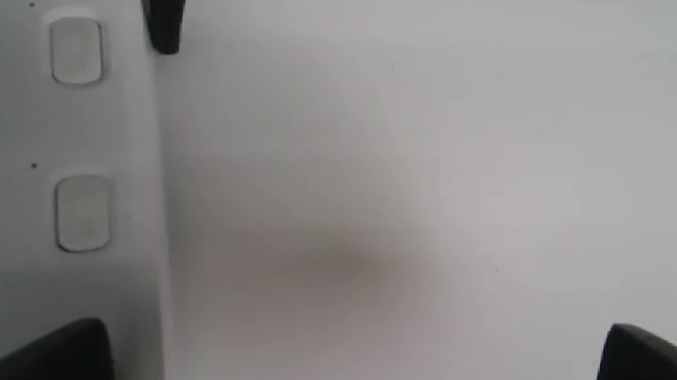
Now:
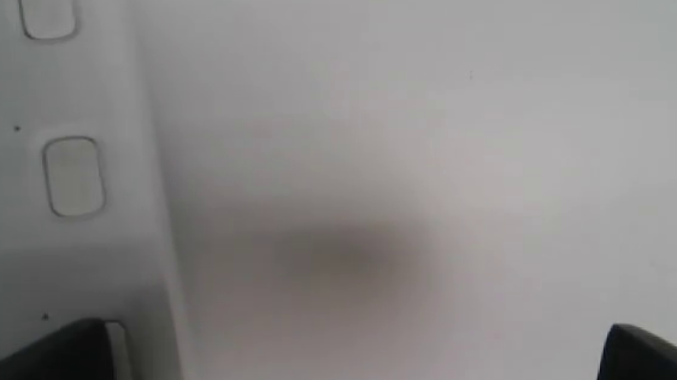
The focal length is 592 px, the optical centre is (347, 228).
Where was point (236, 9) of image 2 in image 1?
[270, 192]
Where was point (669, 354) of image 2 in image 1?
on the gripper
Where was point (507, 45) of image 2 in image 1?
[538, 234]
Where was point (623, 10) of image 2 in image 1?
[655, 202]
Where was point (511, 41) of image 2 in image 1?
[542, 231]
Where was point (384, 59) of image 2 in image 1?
[414, 246]
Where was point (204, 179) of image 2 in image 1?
[223, 371]
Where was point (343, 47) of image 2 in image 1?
[374, 233]
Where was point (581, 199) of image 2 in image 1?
out of view
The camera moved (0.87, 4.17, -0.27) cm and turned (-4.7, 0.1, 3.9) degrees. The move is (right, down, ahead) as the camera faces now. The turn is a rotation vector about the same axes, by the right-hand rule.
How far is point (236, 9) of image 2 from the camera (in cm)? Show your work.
Match in image 1: (270, 192)
Lens distortion: small
Corrected for the turn = (270, 192) rotated by (4.7, -0.1, -3.9) degrees = (264, 148)
Parallax in y = 148 - 9 = 139 px
Pixels from centre = 148 - 228 = -80 px
Depth = (focal length · move down - pixels from centre · move ahead) / parallax = (592 · 4.17 - (-80) · (-0.27)) / 139 = (2468.64 - 21.6) / 139 = 2447.04 / 139 = 17.6 cm
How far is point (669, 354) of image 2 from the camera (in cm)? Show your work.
Match in image 1: it moves with the camera, so can't triangulate
Estimated depth ≈ 10.2 cm
